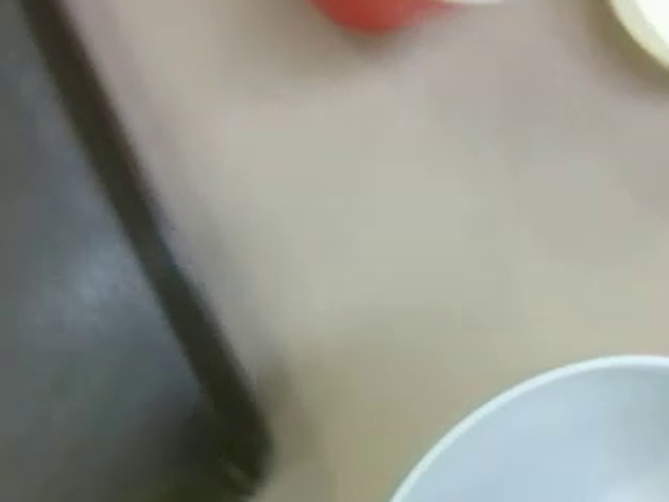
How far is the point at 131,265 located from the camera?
30.6 centimetres

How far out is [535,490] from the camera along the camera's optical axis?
0.489ft

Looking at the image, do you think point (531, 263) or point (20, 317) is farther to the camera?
point (531, 263)

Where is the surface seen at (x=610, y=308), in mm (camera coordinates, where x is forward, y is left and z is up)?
(349, -130, -25)

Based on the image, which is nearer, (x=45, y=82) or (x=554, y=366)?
(x=45, y=82)

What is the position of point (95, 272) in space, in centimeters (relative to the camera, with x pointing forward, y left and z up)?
(30.3, 9.6, -0.7)

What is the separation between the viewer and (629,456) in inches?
5.80

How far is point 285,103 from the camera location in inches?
12.57

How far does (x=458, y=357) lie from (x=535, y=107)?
11.8 cm

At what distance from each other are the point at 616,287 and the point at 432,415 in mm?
107

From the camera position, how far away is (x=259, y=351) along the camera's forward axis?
318 mm

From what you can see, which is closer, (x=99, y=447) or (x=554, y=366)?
(x=99, y=447)

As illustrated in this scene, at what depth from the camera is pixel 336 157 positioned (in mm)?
324

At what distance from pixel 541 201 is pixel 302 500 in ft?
0.56

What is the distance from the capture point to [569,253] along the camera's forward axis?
34.5 cm

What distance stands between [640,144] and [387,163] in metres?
0.13

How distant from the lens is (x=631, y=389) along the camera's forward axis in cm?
14.2

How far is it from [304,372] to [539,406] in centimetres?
18.7

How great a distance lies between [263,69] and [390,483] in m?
0.19

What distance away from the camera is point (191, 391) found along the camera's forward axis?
0.31 m

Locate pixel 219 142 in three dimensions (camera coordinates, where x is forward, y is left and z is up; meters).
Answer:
(0.314, 0.047, 0.045)
